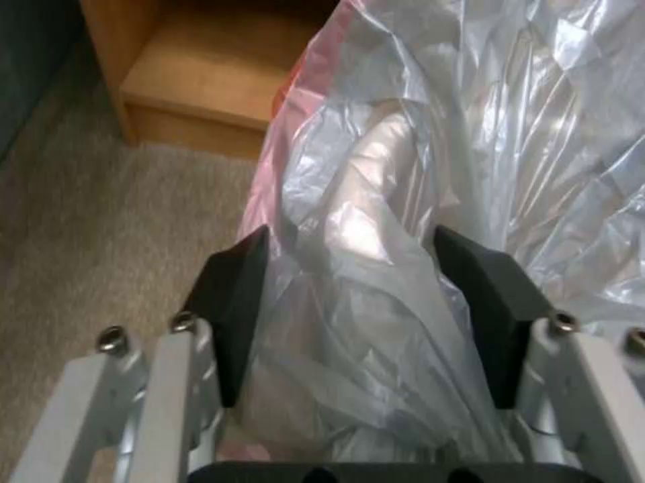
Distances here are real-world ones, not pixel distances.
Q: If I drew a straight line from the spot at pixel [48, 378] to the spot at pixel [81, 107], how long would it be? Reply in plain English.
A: That's roughly 11.4 inches.
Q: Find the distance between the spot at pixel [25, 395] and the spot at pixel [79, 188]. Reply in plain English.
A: ~7.5 inches
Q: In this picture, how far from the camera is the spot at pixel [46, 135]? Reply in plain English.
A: Estimated at 17.1 inches.
